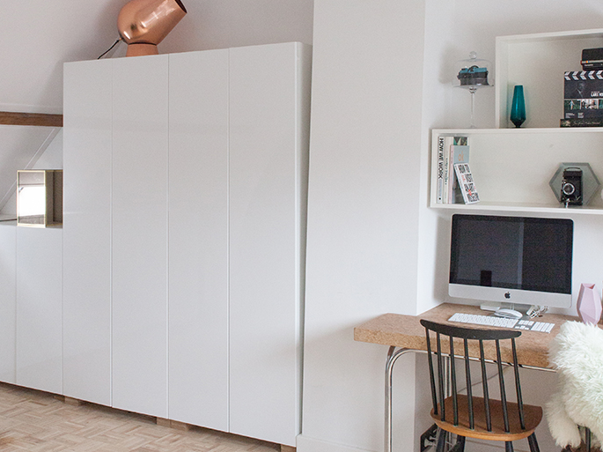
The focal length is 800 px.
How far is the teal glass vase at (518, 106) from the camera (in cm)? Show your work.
Edge pixels: (517, 85), (517, 127)
Physical size: about 18.8 cm
Apparent size = 127 - 85 = 42 px
Depth = focal length * physical size / apparent size = 800 * 18.8 / 42 = 358.1 cm
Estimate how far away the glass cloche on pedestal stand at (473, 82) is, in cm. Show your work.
Edge pixels: (474, 51), (472, 126)
Physical size: about 33.4 cm
Apparent size = sqrt((474 - 472)^2 + (126 - 51)^2) = 75 px
Depth = focal length * physical size / apparent size = 800 * 33.4 / 75 = 356.3 cm
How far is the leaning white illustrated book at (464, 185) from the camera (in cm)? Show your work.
Edge pixels: (459, 163), (472, 203)
Physical size: about 19.2 cm
Apparent size = sqrt((472 - 459)^2 + (203 - 163)^2) = 42 px
Depth = focal length * physical size / apparent size = 800 * 19.2 / 42 = 365.7 cm
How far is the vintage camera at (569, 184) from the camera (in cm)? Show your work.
Edge pixels: (571, 167), (571, 205)
Physical size: about 16.7 cm
Apparent size = 205 - 167 = 38 px
Depth = focal length * physical size / apparent size = 800 * 16.7 / 38 = 351.6 cm
